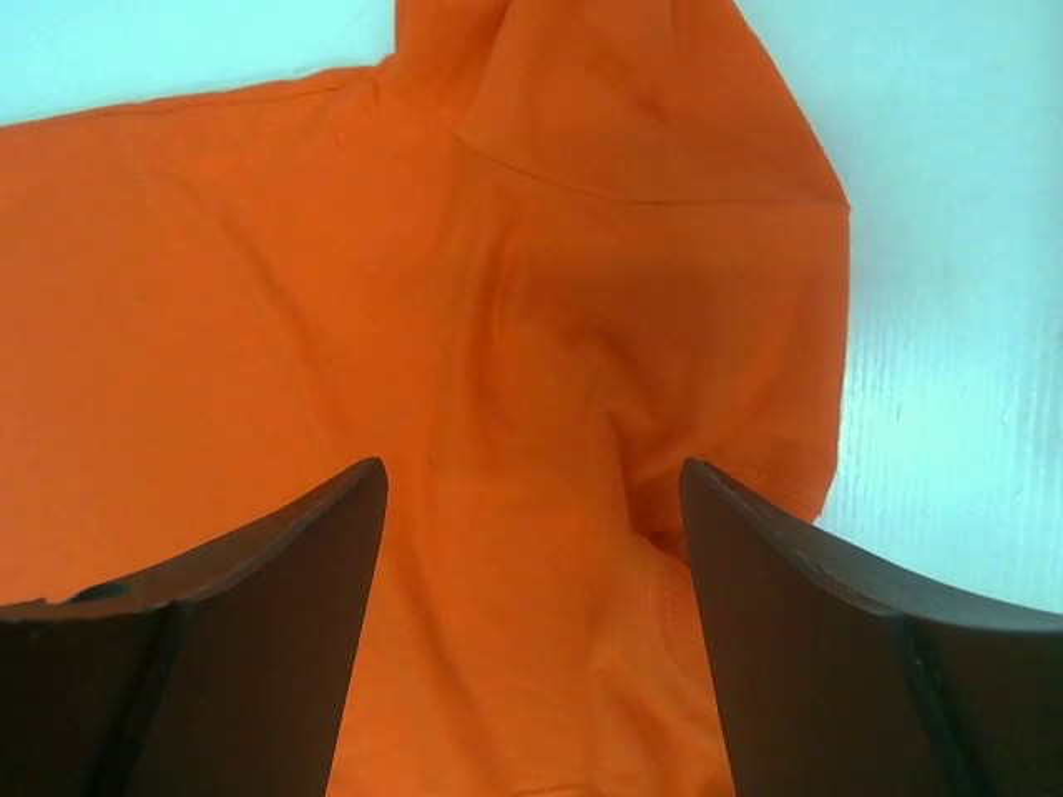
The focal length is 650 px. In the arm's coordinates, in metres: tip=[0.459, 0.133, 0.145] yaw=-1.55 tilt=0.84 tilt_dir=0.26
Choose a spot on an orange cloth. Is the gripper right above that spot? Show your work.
Orange cloth: pixel (525, 258)
Going straight down, the gripper lands at: (598, 436)
Offset right in the picture ≈ -0.036 m
Offset up in the picture ≈ 0.071 m
Picture right, in the arm's axes = (cos(yaw), sin(yaw)) = (cos(-1.55), sin(-1.55)) = (0.021, -1.000)
Picture up, in the arm's axes = (-sin(yaw), cos(yaw)) = (1.000, 0.021)
Move = offset right · picture right + offset up · picture up = -0.036 · (0.021, -1.000) + 0.071 · (1.000, 0.021) = (0.070, 0.037) m
Target = tip + move = (0.459, 0.133) + (0.070, 0.037) = (0.529, 0.170) m
Distance to move = √(0.070² + 0.037²) = 0.079 m
Lined up (within 0.02 m)? 0.079 ≥ 0.02, so no
